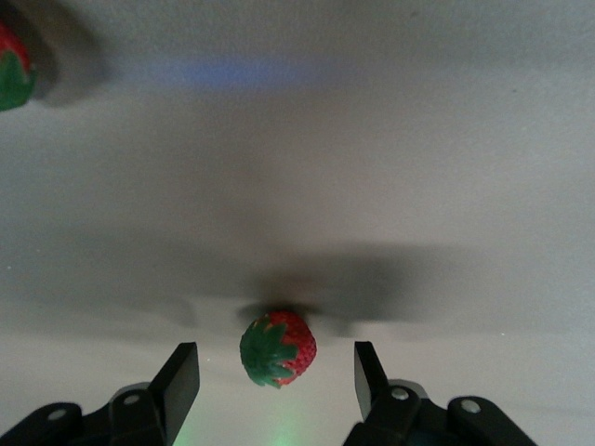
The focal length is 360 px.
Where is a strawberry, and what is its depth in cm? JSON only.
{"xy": [277, 348], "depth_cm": 15.0}
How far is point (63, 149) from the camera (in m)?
0.120
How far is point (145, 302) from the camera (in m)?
0.173
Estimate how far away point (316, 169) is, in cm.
11.8
